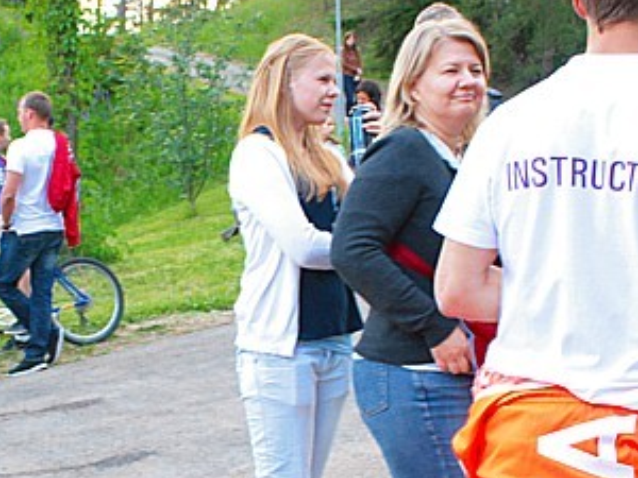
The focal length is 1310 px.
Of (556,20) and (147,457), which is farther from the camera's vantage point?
(556,20)

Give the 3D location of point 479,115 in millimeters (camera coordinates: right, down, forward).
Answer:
(404, -313, 3429)

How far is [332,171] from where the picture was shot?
12.7ft

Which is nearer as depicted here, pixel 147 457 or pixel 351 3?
pixel 147 457

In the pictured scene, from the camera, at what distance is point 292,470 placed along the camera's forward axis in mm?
3796

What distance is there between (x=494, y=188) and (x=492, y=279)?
0.77ft

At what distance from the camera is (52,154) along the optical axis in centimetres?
909

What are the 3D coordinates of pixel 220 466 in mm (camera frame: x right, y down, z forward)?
(-485, 1124, 6400)

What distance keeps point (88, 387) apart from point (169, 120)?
13859 millimetres

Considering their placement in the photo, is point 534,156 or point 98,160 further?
point 98,160

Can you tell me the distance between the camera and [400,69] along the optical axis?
3.38 metres

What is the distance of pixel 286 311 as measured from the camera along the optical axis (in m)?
3.75

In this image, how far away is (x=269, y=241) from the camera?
378 cm

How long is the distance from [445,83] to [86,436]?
14.7 ft

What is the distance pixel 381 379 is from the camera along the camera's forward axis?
10.7 feet

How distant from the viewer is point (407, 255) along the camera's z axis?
3.24 m

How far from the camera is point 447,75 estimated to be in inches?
130

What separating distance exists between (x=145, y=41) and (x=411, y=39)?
24974 mm

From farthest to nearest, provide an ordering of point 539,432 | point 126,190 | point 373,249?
1. point 126,190
2. point 373,249
3. point 539,432

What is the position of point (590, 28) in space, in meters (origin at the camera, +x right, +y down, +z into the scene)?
(0.48, -0.37, 2.44)

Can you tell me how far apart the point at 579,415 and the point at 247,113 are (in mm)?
1889

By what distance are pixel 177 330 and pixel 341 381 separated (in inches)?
271

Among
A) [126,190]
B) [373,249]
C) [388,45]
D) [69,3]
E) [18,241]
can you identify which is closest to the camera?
[373,249]
